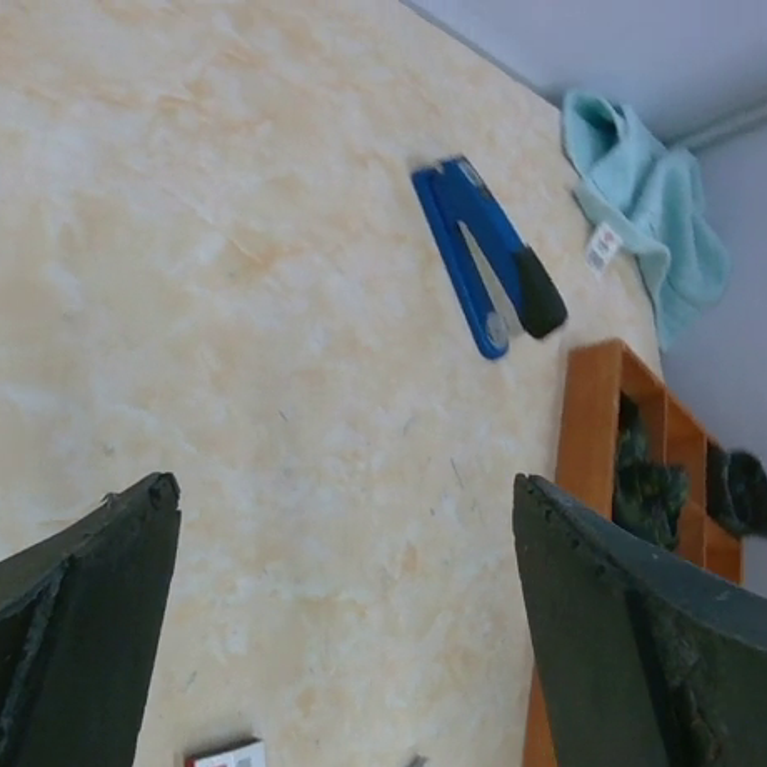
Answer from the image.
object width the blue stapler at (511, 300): 5.6 cm
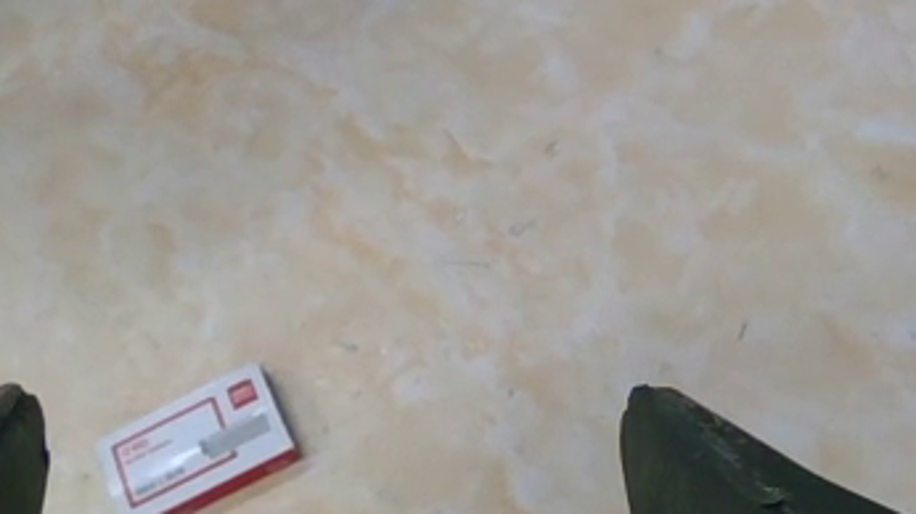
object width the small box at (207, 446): 4.1 cm
